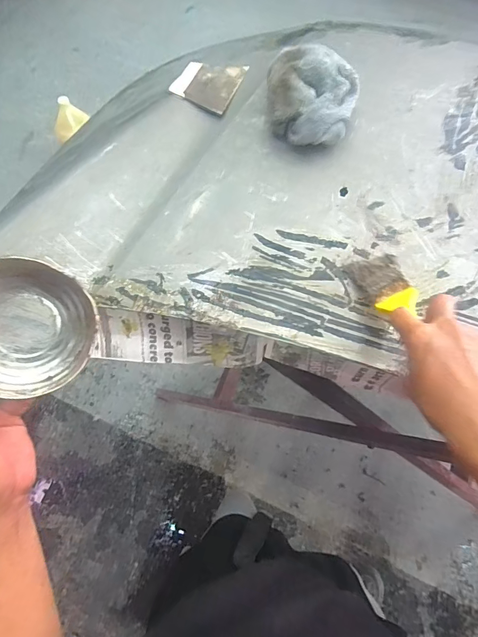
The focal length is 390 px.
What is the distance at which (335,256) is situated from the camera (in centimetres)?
50.9

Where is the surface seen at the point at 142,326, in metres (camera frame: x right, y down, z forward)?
(-0.133, 0.011, 0.529)

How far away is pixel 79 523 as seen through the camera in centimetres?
119.1

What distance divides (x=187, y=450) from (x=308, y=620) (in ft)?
3.30

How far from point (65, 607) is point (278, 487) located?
0.70 metres

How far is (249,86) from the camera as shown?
653mm

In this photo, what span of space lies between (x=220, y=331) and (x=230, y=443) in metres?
0.88

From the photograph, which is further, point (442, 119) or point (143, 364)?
point (143, 364)

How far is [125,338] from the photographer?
0.54 metres

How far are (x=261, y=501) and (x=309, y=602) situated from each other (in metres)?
0.95

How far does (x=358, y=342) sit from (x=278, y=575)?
26.6 centimetres

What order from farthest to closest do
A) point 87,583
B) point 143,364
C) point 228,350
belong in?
point 143,364, point 87,583, point 228,350

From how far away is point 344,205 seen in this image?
1.778ft

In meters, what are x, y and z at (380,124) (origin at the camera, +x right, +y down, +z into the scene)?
(0.219, -0.301, 0.600)

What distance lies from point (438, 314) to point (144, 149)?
18.90 inches

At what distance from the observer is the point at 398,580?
1175 millimetres

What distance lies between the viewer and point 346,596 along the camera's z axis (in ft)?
1.30

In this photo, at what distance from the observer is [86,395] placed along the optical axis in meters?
1.35

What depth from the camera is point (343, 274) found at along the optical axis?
499mm

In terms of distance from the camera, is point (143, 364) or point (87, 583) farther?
point (143, 364)

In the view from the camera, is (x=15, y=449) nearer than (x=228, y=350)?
Yes

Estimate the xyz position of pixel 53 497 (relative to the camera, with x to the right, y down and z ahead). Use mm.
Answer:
(-576, 556, 1197)

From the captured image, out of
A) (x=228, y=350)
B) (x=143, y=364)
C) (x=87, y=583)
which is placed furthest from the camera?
(x=143, y=364)
